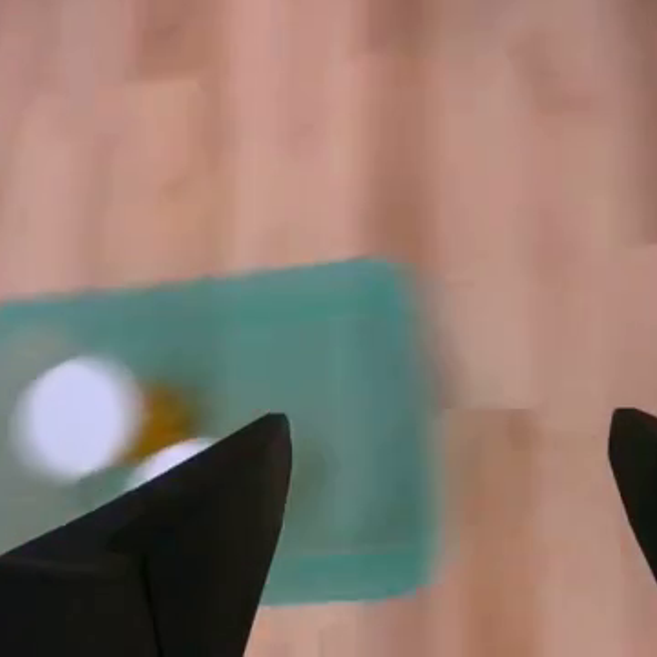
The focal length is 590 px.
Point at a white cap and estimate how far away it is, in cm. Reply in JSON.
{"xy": [81, 404], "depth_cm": 23.0}
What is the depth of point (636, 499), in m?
0.096
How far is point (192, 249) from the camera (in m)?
0.310
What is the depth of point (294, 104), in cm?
32.1
